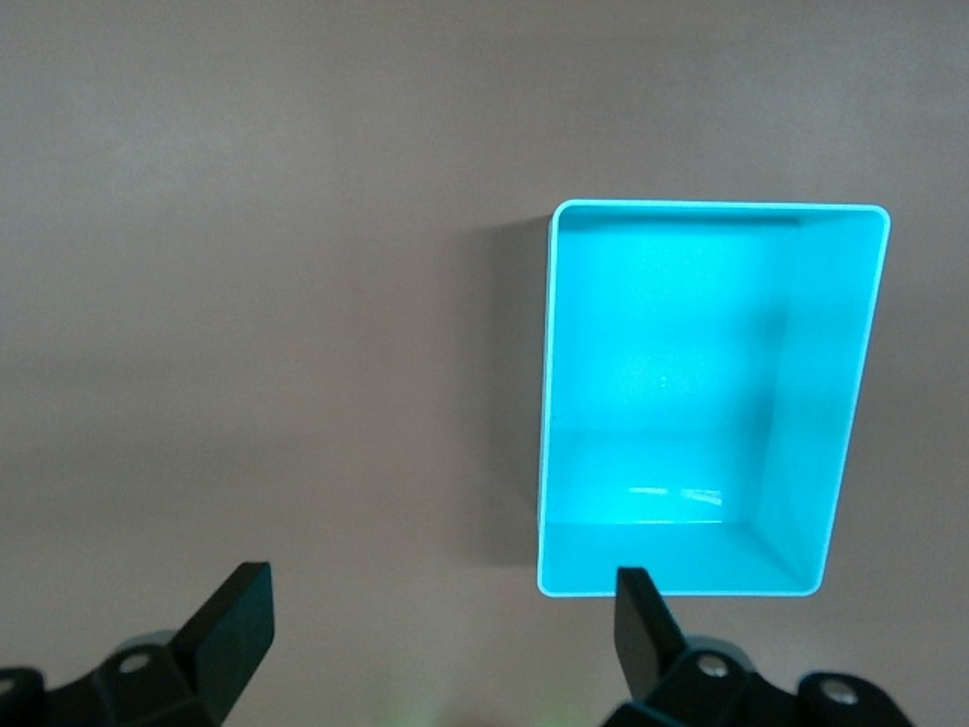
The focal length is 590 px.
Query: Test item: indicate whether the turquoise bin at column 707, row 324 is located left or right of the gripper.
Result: Right.
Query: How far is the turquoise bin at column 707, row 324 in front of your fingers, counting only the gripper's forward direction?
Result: Roughly 371 mm.
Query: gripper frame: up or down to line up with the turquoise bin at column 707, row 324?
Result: Up.
